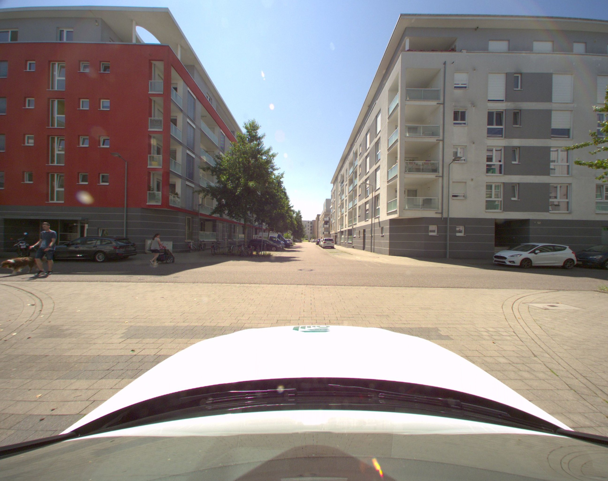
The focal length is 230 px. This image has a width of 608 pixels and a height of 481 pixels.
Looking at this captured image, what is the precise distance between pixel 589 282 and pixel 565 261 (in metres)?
6.02

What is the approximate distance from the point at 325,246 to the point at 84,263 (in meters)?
26.8

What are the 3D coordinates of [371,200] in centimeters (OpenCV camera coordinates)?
(703, -418, 2512)

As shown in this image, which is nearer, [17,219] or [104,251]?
[104,251]

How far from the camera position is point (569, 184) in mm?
17736

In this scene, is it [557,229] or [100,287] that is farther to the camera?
[557,229]

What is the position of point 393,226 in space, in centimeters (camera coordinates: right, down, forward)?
(727, -110, 1936)

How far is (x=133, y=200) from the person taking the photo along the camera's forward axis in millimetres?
17514

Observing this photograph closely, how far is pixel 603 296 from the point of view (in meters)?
6.19

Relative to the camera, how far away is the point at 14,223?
1804 cm

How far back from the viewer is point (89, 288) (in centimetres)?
643

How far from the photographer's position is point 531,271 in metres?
11.8

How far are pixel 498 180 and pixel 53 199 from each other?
35.0 metres

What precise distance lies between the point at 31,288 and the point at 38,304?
7.46 ft

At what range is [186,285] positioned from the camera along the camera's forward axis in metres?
6.90

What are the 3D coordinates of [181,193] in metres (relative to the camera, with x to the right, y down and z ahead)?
(-11.10, -3.94, 19.97)

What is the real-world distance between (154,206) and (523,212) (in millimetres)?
28523

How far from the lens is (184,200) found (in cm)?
2024

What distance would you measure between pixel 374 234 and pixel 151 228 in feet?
66.8

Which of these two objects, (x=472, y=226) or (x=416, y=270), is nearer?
(x=416, y=270)

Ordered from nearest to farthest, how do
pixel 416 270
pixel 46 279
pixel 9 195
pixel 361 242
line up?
1. pixel 46 279
2. pixel 416 270
3. pixel 9 195
4. pixel 361 242

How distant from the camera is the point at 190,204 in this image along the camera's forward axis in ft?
70.2

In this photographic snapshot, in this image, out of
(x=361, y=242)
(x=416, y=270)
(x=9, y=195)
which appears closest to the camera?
(x=416, y=270)
